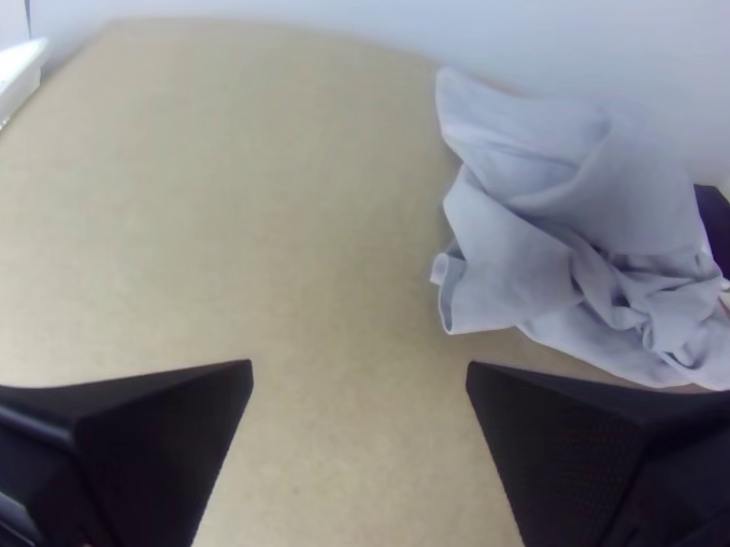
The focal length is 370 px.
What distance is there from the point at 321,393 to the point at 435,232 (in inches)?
5.25

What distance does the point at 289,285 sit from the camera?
19.7cm

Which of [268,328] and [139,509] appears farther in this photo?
[268,328]

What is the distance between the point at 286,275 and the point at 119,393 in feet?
0.485

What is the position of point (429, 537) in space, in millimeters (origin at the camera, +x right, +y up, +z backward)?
(32, -128, -145)

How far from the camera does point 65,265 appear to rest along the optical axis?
0.162m

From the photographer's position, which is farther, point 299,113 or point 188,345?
point 299,113

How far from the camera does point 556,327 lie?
0.222 m

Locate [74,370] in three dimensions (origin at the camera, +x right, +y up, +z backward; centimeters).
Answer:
(-14.4, -4.8, -13.8)

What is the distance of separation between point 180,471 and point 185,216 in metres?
0.171

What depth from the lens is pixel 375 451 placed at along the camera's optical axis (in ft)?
0.535

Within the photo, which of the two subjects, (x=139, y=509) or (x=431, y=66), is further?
(x=431, y=66)

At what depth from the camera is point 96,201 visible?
0.188 m

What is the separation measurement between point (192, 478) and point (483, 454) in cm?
15.6

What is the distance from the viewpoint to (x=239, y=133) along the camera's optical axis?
0.248m

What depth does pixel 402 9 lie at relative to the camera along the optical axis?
0.392 m

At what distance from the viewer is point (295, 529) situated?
13.4 cm

